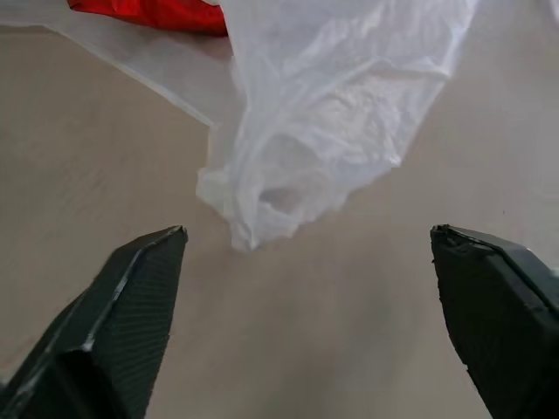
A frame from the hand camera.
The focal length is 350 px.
> Length of the straight line joining the spot at pixel (169, 315) and the spot at pixel (148, 357) (meters)?
approx. 0.015 m
> How far is the spot at pixel (85, 354) from me, looking through this camera (meters)?
approx. 0.054 m
> Please tell me the depth of the spot at pixel (174, 229) as seen from the camera. Answer in meters.
approx. 0.097 m
> How far does the spot at pixel (169, 315) lie from the point of view of this shot (meters)?
approx. 0.087 m
> Checking: how far is the spot at pixel (174, 229) from the spot at pixel (484, 242) (meters)?
approx. 0.078 m
